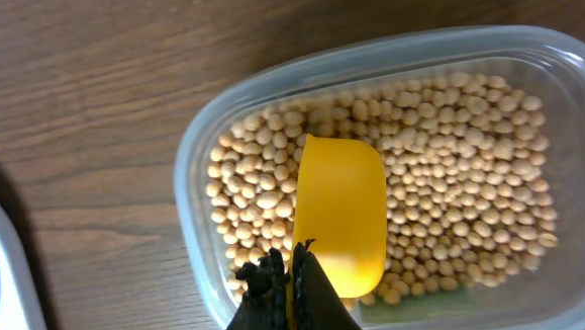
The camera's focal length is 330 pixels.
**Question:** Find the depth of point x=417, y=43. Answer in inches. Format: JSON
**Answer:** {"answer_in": 4.5}

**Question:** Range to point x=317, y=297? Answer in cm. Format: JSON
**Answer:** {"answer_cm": 6.7}

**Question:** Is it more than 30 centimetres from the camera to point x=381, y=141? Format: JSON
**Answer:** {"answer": false}

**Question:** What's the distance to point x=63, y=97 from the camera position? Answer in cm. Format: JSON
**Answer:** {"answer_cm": 20.1}

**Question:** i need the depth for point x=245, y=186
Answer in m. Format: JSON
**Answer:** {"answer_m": 0.139}

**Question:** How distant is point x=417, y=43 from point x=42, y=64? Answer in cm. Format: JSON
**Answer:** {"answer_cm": 21.9}

